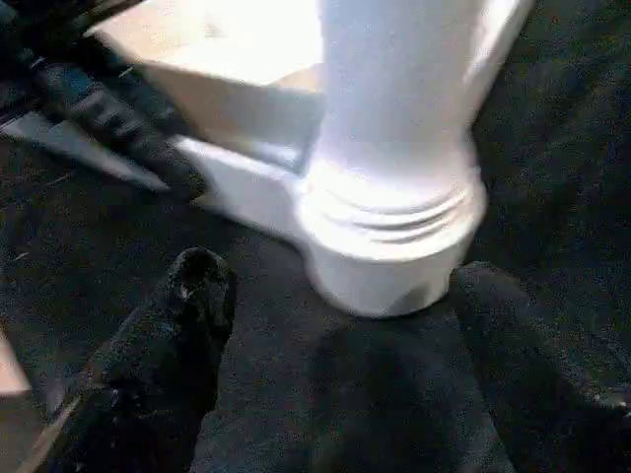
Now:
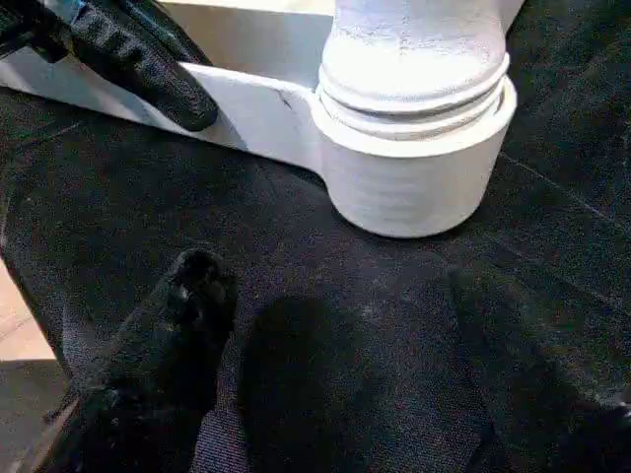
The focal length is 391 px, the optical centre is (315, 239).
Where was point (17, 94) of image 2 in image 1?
[10, 139]
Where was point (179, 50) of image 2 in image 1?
[176, 127]
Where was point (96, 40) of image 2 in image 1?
[98, 118]
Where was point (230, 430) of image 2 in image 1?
out of view
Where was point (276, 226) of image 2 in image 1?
[260, 295]
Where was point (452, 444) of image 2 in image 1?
out of view
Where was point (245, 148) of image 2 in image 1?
[234, 217]
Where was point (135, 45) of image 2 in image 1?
[135, 124]
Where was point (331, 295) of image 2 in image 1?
[309, 366]
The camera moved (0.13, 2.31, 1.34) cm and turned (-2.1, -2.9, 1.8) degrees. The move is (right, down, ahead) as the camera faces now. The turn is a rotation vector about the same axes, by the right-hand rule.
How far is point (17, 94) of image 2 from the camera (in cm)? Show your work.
Match in image 1: (10, 139)
Lens distortion: small
Corrected for the turn = (10, 139) rotated by (2.1, 2.9, -1.8) degrees = (35, 137)
Parallax in y = 137 - 94 = 43 px
Pixels from centre = 137 - 239 = -102 px
Depth = (focal length × move down - pixels from centre × move ahead) / parallax = (391 × 2.31 - (-102) × 1.34) / 43 = (903.21 - (-136.68)) / 43 = 1039.89 / 43 = 24.2 cm
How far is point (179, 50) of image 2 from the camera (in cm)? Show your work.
Match in image 1: (176, 127)
Lens distortion: small
Corrected for the turn = (176, 127) rotated by (2.1, 2.9, -1.8) degrees = (193, 117)
Parallax in y = 117 - 50 = 67 px
Pixels from centre = 117 - 239 = -122 px
Depth = (focal length × move down - pixels from centre × move ahead) / parallax = (391 × 2.31 - (-122) × 1.34) / 67 = (903.21 - (-163.48)) / 67 = 1066.69 / 67 = 15.9 cm
